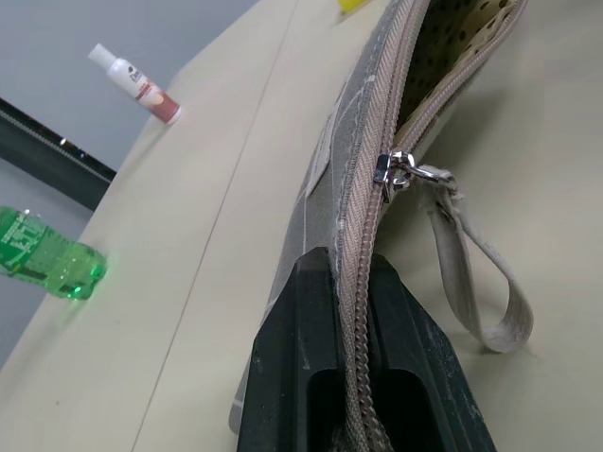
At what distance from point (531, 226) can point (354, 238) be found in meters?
0.083

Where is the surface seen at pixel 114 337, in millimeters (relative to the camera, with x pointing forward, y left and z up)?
(307, 155, -92)

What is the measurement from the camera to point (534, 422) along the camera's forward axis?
96mm

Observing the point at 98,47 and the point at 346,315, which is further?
the point at 98,47

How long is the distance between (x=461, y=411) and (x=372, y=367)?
0.048 ft

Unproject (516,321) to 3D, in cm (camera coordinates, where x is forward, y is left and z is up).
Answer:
(10.9, -6.3, -2.8)

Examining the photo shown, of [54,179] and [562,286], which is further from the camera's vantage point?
[54,179]

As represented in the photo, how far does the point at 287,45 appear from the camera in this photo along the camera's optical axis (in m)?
0.424

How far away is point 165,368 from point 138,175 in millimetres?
385

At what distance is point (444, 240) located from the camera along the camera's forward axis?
0.088 m

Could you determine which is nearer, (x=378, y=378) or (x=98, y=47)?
(x=378, y=378)

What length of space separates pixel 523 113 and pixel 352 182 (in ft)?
0.377

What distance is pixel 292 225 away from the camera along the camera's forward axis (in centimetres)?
15.3

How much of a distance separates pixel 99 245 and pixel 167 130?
0.685 ft

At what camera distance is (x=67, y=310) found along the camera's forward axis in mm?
430

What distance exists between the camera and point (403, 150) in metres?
0.083

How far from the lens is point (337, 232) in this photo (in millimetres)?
76

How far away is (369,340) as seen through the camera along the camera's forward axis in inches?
2.58

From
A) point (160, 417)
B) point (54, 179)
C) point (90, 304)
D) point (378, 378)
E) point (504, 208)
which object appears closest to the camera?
point (378, 378)

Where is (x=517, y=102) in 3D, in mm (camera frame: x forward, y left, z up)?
(156, -91, 52)

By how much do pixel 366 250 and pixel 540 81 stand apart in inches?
5.34

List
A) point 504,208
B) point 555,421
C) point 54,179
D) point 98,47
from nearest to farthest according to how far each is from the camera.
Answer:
point 555,421 → point 504,208 → point 98,47 → point 54,179

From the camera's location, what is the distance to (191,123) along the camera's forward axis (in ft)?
1.676
